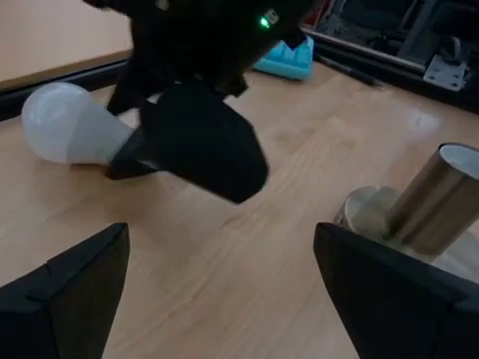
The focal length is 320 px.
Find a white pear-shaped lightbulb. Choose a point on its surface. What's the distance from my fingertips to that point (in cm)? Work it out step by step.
Where the fingertips would meet: at (223, 238), depth ≈ 11.0 cm
White pear-shaped lightbulb: at (74, 133), depth ≈ 22.6 cm
Forward = object depth - fingertip depth = 22.6 - 11.0 = 11.6 cm
Right of the fingertips ≈ -9.4 cm
Down from the fingertips ≈ -5.4 cm
Straight-line distance = √(forward² + right² + down²) = √(11.6² + (-9.4)² + (-5.4)²) = 15.9 cm
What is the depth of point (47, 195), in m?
0.209
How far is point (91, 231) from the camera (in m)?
0.192
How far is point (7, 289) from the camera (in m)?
0.063
